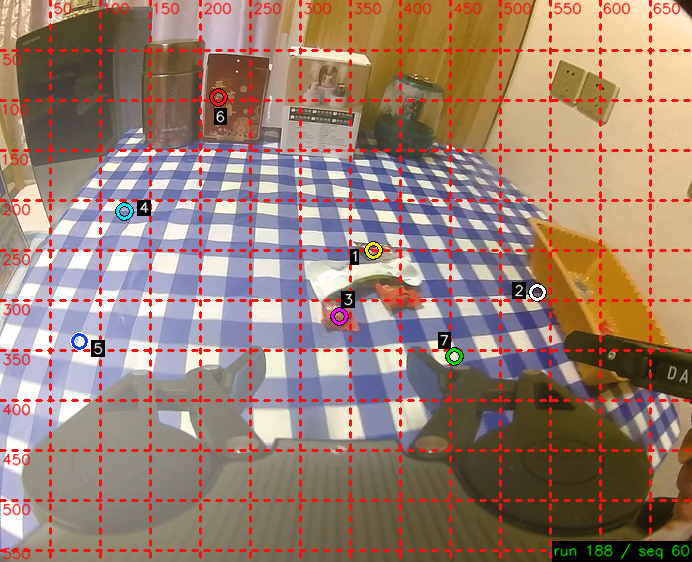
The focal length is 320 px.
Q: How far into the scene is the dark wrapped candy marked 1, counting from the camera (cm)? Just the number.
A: 36.3
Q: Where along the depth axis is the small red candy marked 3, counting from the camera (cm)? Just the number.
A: 29.0
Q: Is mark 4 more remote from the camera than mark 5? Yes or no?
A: yes
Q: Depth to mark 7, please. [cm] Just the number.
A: 29.3
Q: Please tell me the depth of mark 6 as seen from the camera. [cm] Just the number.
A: 47.1
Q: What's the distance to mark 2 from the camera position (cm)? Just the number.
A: 39.0
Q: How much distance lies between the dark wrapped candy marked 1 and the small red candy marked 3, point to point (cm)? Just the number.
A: 10.5
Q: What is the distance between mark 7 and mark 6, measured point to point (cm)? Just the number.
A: 53.0
